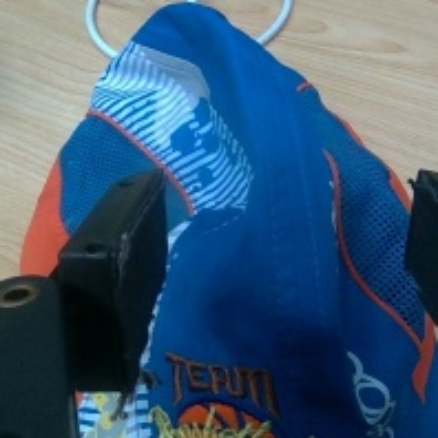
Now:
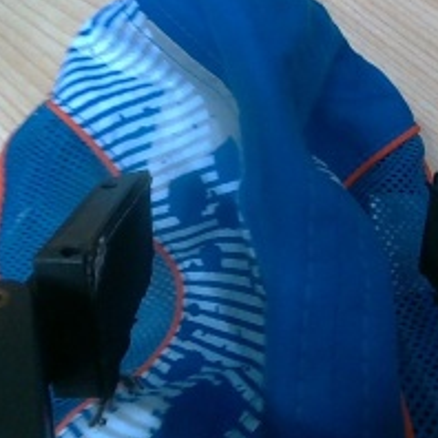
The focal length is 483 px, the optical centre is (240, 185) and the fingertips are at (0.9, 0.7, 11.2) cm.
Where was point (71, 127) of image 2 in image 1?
[109, 122]
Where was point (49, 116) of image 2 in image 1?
[93, 117]
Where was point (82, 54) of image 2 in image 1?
[104, 88]
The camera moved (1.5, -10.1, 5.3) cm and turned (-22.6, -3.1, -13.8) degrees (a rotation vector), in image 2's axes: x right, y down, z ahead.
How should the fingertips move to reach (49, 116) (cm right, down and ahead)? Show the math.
Same point in image 1: (93, 117)
Lens distortion: small
With the camera's turn undone = (93, 117) rotated by (22.6, 3.1, 13.8) degrees = (148, -134)
Parallax in y = -134 − 116 = -250 px
Pixels from centre = -134 − 185 = -319 px
Depth = (focal length × move down − pixels from centre × move ahead) / parallax = (483 × (-10.1) − (-319) × 5.3) / (-250) = (-4878.3 − (-1690.7)) / (-250) = -3187.6 / (-250) = 12.8 cm
Right of the camera = (x − centre x) × depth / focal length = (49 − 240) × 12.8 / 483 = -5.1 cm
Down from the camera = (y − centre y) × depth / focal length = (116 − 185) × 12.8 / 483 = -1.8 cm
Offset = (right, down, depth) − fingertips = (-5.1, -1.8, 12.8) − (0.9, 0.7, 11.2) = (-6.0, -2.5, 1.6) cm
Between the fingers? no
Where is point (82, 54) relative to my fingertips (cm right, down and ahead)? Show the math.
Same point in image 1: (104, 88)
Lens distortion: small
With the camera's turn undone = (104, 88) rotated by (22.6, 3.1, 13.8) degrees = (166, -170)
Parallax in y = -170 − 54 = -224 px
Pixels from centre = -170 − 185 = -355 px
Depth = (focal length × move down − pixels from centre × move ahead) / parallax = (483 × (-10.1) − (-355) × 5.3) / (-224) = (-4878.3 − (-1881.5)) / (-224) = -2996.8 / (-224) = 13.4 cm
Right of the camera = (x − centre x) × depth / focal length = (82 − 240) × 13.4 / 483 = -4.4 cm
Down from the camera = (y − centre y) × depth / focal length = (54 − 185) × 13.4 / 483 = -3.6 cm
Offset = (right, down, depth) − fingertips = (-4.4, -3.6, 13.4) − (0.9, 0.7, 11.2) = (-5.3, -4.3, 2.2) cm
Between the fingers? no
